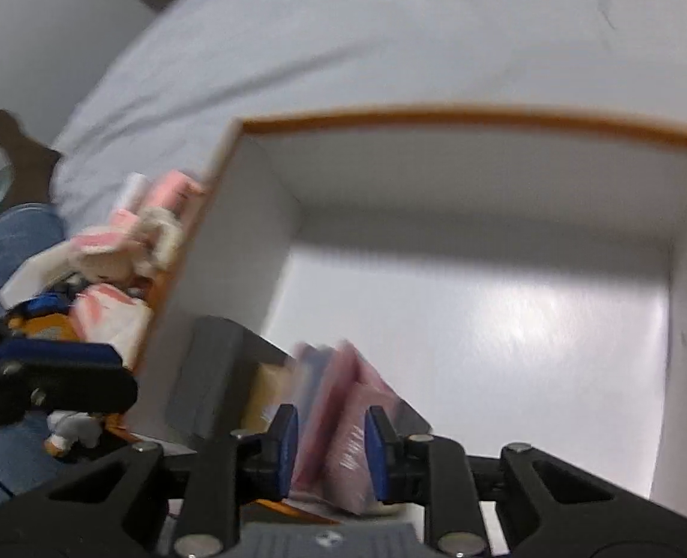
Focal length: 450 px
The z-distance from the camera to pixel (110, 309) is 29 centimetres.
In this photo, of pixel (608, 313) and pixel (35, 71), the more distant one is pixel (35, 71).
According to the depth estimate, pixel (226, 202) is 27 centimetres from the camera.
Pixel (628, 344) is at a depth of 22 centimetres.
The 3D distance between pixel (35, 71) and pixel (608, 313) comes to 193 centimetres.
